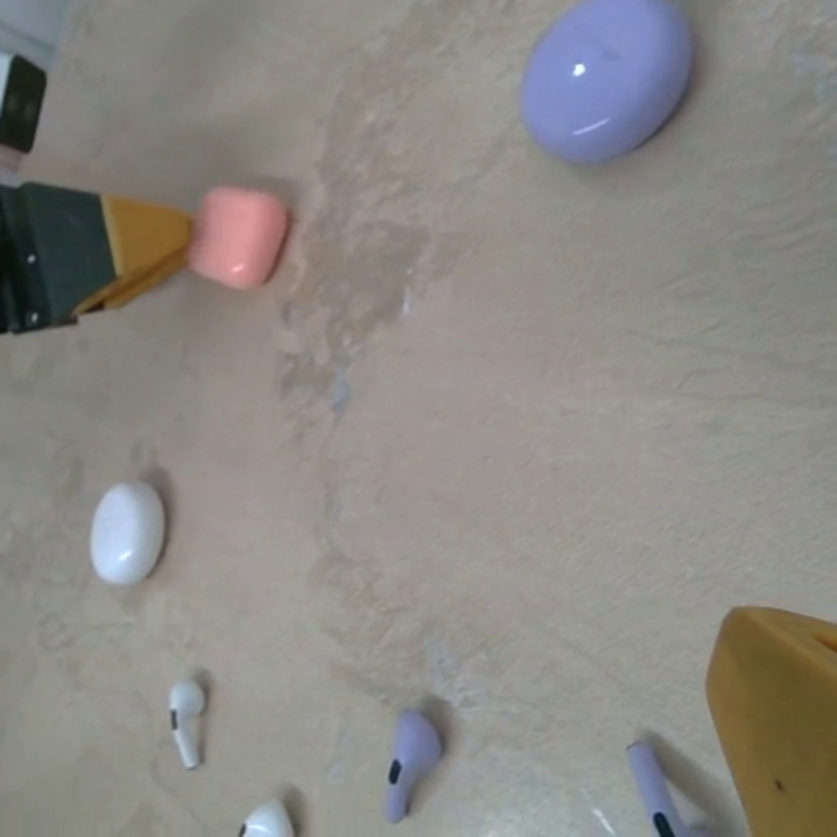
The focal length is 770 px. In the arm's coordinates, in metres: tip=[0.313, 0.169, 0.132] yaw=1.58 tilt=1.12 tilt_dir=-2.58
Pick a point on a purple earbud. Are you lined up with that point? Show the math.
Purple earbud: pixel (410, 759)
Where the gripper would land if lowered vertically: (735, 663)
Offset right in the picture ≈ -0.089 m
Offset up in the picture ≈ -0.023 m
Picture right, in the arm's axes = (cos(yaw), sin(yaw)) = (cos(1.58), sin(1.58)) = (-0.009, 1.000)
Picture up, in the arm's axes = (-sin(yaw), cos(yaw)) = (-1.000, -0.009)
Move = offset right × picture right + offset up × picture up = -0.089 × (-0.009, 1.000) + (-0.023) × (-1.000, -0.009) = (0.024, -0.089) m
Goal = tip + move = (0.313, 0.169) + (0.024, -0.089) = (0.337, 0.080) m
Length of the move = √(0.024² + (-0.089)²) = 0.092 m
Lined up (within 0.02 m)? 0.092 ≥ 0.02, so no
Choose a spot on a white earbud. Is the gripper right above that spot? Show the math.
White earbud: pixel (186, 717)
Where the gripper would land if lowered vertically: (735, 663)
Offset right in the picture ≈ -0.213 m
Offset up in the picture ≈ -0.015 m
Picture right, in the arm's axes = (cos(yaw), sin(yaw)) = (cos(1.58), sin(1.58)) = (-0.009, 1.000)
Picture up, in the arm's axes = (-sin(yaw), cos(yaw)) = (-1.000, -0.009)
Move = offset right × picture right + offset up × picture up = -0.213 × (-0.009, 1.000) + (-0.015) × (-1.000, -0.009) = (0.017, -0.213) m
Goal = tip + move = (0.313, 0.169) + (0.017, -0.213) = (0.330, -0.044) m
Length of the move = √(0.017² + (-0.213)²) = 0.214 m
Lined up (within 0.02 m)? 0.214 ≥ 0.02, so no
